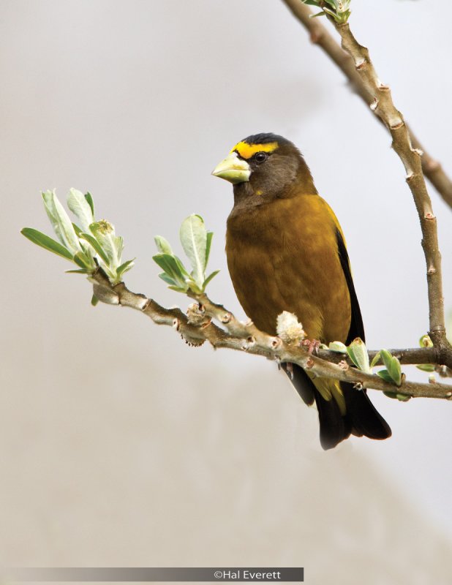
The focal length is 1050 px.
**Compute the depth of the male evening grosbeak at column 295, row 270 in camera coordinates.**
About 52.4 cm.

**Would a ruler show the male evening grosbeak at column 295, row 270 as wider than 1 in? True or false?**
True.

